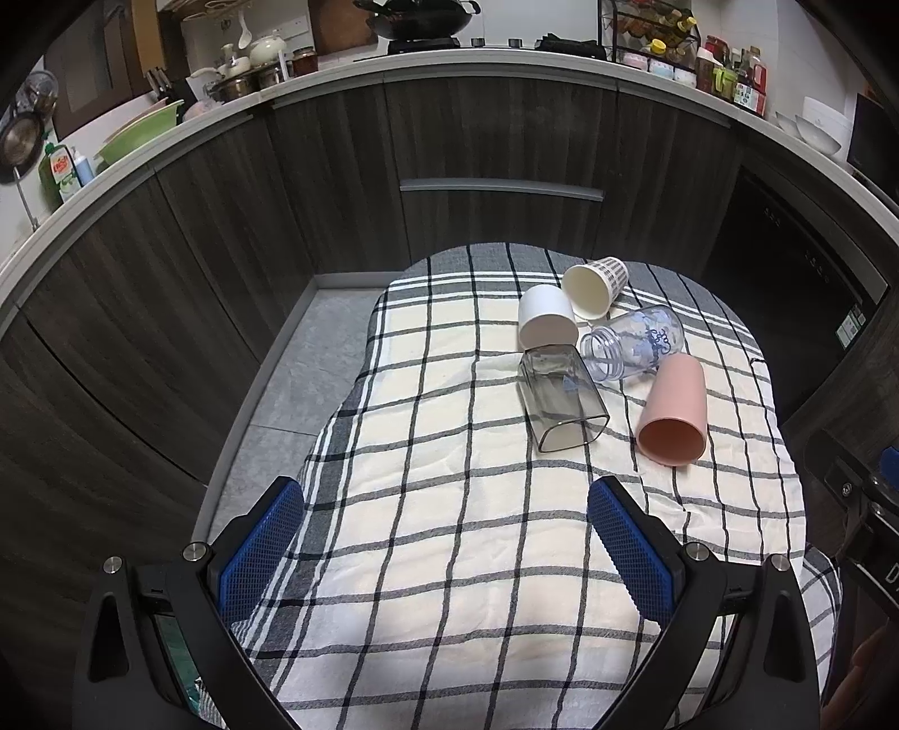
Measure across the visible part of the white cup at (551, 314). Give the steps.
True span ~ 6.0 cm
Edge pixels: (518, 318), (573, 313)
Apparent span = sqrt((573 - 518)**2 + (318 - 313)**2) = 55 px
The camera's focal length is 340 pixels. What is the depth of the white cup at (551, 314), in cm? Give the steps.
Distance = focal length * true span / apparent span = 340 * 6.0 / 55 = 37.1 cm
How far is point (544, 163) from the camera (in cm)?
77.0
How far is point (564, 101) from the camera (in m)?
0.611
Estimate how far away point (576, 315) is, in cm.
43.4
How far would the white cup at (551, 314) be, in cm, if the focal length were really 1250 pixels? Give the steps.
Distance = focal length * true span / apparent span = 1250 * 6.0 / 55 = 136.4 cm
